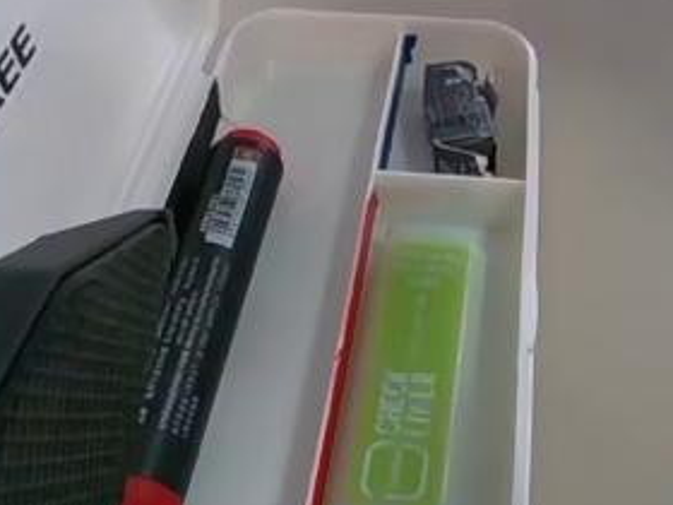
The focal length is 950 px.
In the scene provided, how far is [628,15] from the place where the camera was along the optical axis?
0.307 m

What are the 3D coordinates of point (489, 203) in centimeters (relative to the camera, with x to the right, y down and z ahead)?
(3.7, -1.2, 22.8)

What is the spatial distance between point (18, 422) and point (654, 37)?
275 mm

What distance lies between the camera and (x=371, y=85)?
0.888 feet

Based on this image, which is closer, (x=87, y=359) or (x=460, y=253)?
(x=87, y=359)

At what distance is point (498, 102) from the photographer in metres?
0.262

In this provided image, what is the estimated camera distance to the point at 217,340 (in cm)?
20.3

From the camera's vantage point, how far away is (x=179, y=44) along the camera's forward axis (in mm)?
255

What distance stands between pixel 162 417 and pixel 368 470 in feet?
0.134

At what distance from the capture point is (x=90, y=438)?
81mm

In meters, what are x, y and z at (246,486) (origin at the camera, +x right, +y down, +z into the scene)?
(-0.018, 0.048, 0.203)

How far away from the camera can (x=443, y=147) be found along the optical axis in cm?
23.7

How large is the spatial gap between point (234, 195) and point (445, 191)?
0.166 feet

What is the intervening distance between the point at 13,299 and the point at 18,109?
0.425ft

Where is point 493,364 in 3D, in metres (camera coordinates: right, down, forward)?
(0.034, 0.024, 0.205)

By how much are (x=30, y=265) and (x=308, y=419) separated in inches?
5.37

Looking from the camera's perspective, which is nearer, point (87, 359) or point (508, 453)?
point (87, 359)

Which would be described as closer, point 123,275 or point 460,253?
point 123,275

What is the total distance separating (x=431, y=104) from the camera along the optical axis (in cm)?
24.7

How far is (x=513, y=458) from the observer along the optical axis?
0.637ft
